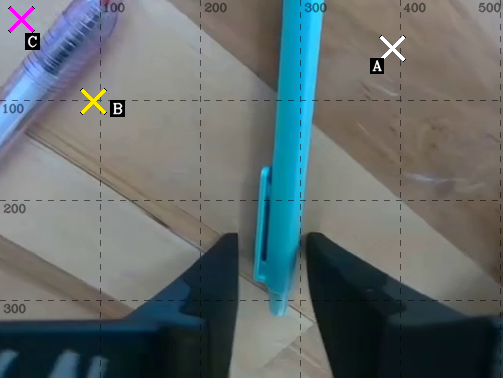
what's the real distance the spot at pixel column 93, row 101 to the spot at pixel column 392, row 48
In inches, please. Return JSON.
{"value_in": 3.0}
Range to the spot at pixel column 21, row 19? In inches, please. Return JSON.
{"value_in": 3.0}
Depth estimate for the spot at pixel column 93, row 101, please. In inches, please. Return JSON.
{"value_in": 3.4}
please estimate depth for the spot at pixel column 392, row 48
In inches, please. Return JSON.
{"value_in": 3.3}
